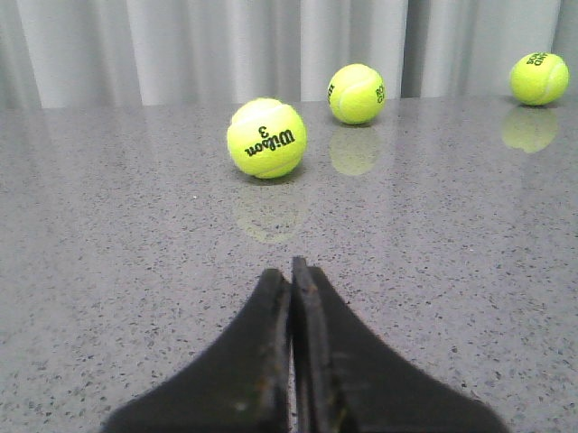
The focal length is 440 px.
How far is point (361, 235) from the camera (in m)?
0.295
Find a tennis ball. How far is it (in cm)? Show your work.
Location: (266, 137)
Endpoints: (266, 98), (266, 179)
Size in the image = 179 - 98 = 81 px
Real size: about 6.6 cm
Distance = focal length * real size / size in the image = 440 * 6.6 / 81 = 35.9 cm
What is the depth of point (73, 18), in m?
0.603
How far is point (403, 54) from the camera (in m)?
0.619
